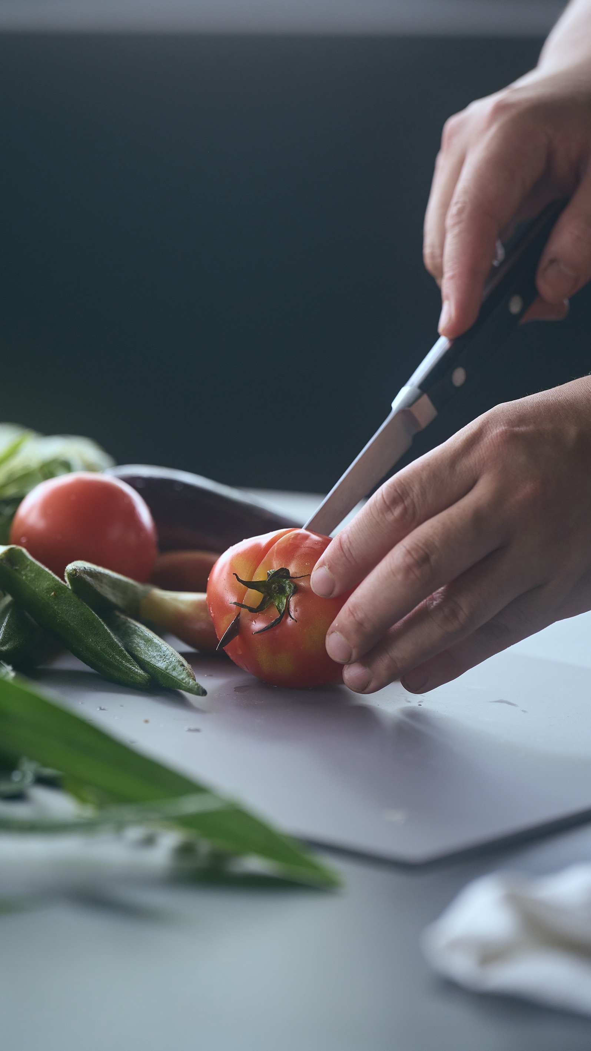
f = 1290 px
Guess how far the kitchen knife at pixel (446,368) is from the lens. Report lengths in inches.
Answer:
About 25 in.
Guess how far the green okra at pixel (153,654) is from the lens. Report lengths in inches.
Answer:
About 22 in.
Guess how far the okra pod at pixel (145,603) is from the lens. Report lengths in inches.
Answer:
About 25 in.
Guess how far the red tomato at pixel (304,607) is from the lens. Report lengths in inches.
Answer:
About 21 in.
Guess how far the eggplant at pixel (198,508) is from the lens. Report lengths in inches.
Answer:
About 30 in.
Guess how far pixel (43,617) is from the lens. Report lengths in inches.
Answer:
About 22 in.
